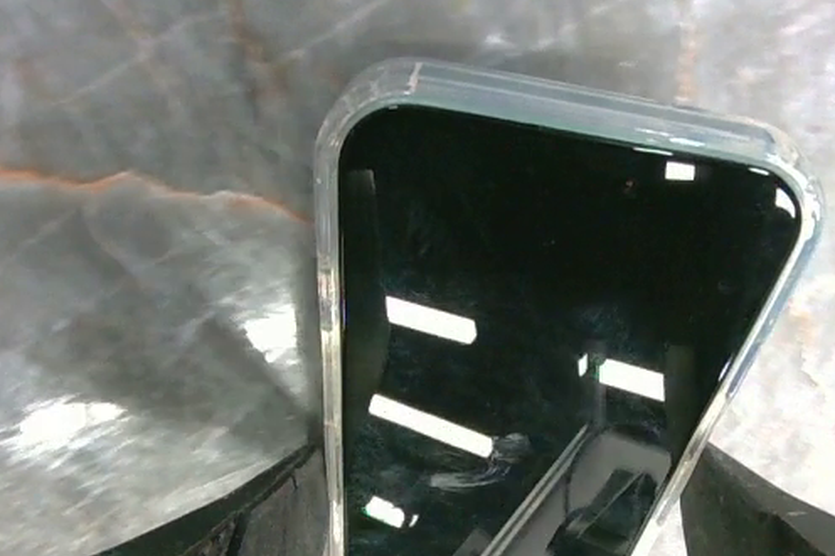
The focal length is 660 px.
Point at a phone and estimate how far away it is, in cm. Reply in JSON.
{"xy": [559, 267], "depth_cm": 10.5}
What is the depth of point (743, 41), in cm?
13.1
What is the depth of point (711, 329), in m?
0.113
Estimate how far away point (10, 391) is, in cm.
10.6
